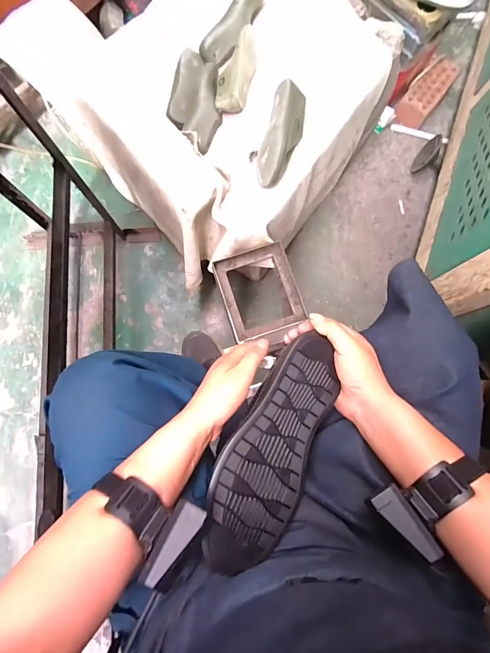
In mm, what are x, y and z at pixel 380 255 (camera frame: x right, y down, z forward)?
(463, -243, 1195)

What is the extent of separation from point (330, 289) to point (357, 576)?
918 mm

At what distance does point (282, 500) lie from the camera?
37.2 centimetres

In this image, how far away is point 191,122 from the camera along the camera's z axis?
3.198ft

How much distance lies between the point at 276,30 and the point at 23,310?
3.797 ft

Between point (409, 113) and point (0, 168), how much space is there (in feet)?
4.876

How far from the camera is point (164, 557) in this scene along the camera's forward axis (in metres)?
0.298

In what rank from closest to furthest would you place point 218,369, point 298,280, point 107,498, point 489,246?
point 107,498 < point 218,369 < point 489,246 < point 298,280

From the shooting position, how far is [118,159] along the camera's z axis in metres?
1.002

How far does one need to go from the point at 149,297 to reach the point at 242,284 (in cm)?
31.6

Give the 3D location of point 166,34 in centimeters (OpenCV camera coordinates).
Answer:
(-29.1, -108.1, 129.5)

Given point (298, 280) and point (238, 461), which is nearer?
point (238, 461)

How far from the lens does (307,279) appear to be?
46.07 inches

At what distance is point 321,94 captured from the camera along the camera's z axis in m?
0.968

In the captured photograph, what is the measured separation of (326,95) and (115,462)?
104.9 centimetres

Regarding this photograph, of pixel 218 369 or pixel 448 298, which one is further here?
pixel 448 298

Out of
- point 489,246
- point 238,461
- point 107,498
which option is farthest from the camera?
point 489,246

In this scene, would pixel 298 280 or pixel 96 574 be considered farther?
pixel 298 280

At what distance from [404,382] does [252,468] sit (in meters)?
0.199

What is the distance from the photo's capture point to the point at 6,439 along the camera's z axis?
1072 mm

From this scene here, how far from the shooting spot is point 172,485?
1.113 ft

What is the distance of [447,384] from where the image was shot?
37.7 cm

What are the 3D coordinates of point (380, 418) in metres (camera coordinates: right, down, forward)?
(0.145, 0.099, 0.375)
